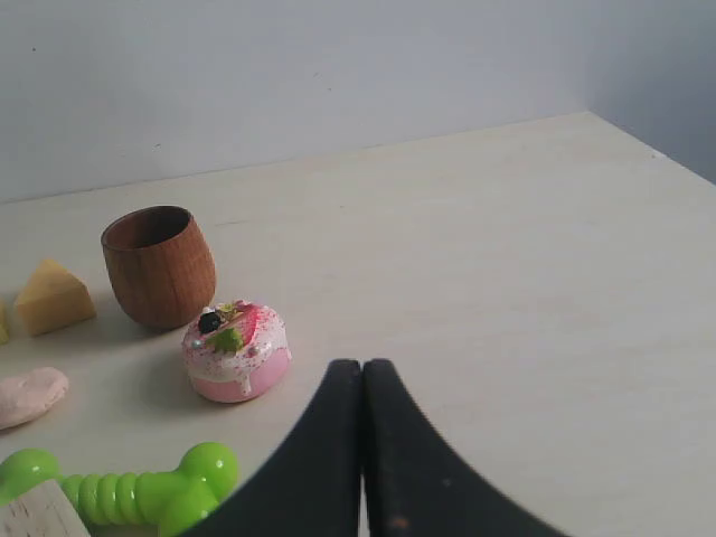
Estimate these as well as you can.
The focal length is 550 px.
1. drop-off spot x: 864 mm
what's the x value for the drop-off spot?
the drop-off spot's x value is 864 mm.
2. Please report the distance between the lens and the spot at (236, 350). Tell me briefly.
Depth: 0.338 m.
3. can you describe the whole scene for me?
a dark gripper reaches in from the bottom over a pale, light wood-look table. the objects are all grouped on the left, including a brown cup, a pink cake-like toy with fruit on top, a bright green bone-shaped toy and a tan wedge-shaped block. the right side of the table is empty, and there's a plain greyish wall behind.
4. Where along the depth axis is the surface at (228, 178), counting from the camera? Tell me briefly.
Depth: 0.661 m.
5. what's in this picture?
a pale tabletop with a brown wooden cup, a pink toy cake, a bright green toy and a few other small things, with a dark gripper poking in at the bottom.
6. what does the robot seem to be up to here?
maybe picking up or sorting tabletop items
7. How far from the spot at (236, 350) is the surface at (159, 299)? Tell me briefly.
Roughly 0.095 m.
